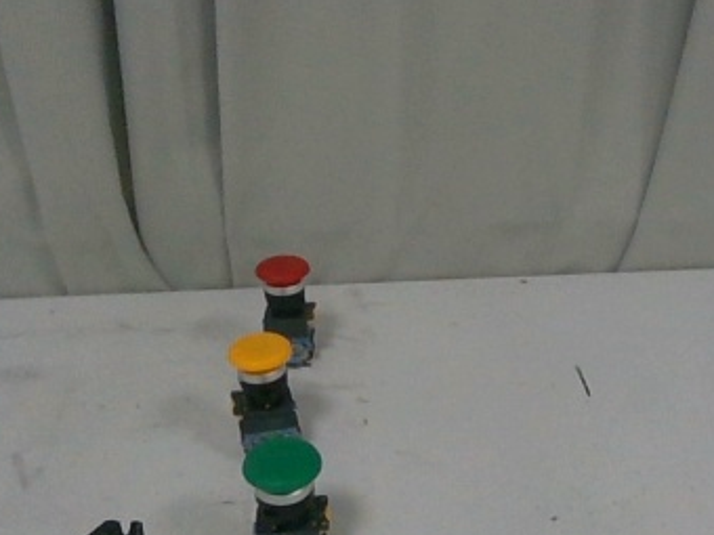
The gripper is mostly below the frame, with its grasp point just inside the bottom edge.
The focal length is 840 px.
- Please report the left/right offset of the yellow button @ (259, 382) from the gripper. Give it in centimeters. Number only. Count left as positive.
= +7.6
